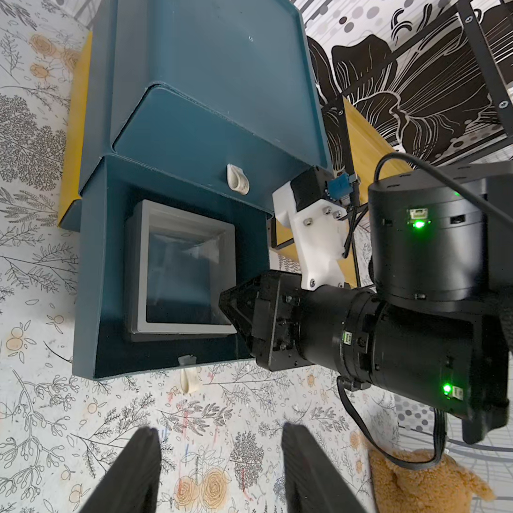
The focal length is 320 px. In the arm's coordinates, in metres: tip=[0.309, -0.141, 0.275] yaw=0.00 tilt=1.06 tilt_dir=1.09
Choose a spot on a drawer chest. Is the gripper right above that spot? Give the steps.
Drawer chest: pixel (199, 74)
Spot straight below the gripper: (31, 418)
Error right in the image ~ 0.019 m
Error up in the image ~ 0.203 m
Image right, in the arm's axes = (cos(yaw), sin(yaw)) = (cos(0.00), sin(0.00)) = (1.000, 0.000)
Image up, in the arm's axes = (-sin(yaw), cos(yaw)) = (0.000, 1.000)
Move = error right * image right + error up * image up = 0.019 * (1.000, 0.000) + 0.203 * (0.000, 1.000) = (0.019, 0.203) m
Target = tip + move = (0.309, -0.141) + (0.019, 0.203) = (0.328, 0.062) m
Length of the move = sqrt(0.019**2 + 0.203**2) = 0.204 m
Lined up (within 0.02 m)? 0.204 >= 0.02, so no
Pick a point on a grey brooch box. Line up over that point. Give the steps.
Grey brooch box: pixel (136, 268)
Spot straight below the gripper: (31, 418)
Error right in the image ~ 0.042 m
Error up in the image ~ 0.114 m
Image right, in the arm's axes = (cos(yaw), sin(yaw)) = (cos(0.00), sin(0.00)) = (1.000, 0.000)
Image up, in the arm's axes = (-sin(yaw), cos(yaw)) = (0.000, 1.000)
Move = error right * image right + error up * image up = 0.042 * (1.000, 0.000) + 0.114 * (0.000, 1.000) = (0.042, 0.114) m
Target = tip + move = (0.309, -0.141) + (0.042, 0.114) = (0.351, -0.027) m
Length of the move = sqrt(0.042**2 + 0.114**2) = 0.121 m
Already lined up (within 0.02 m)? 0.121 >= 0.02, so no
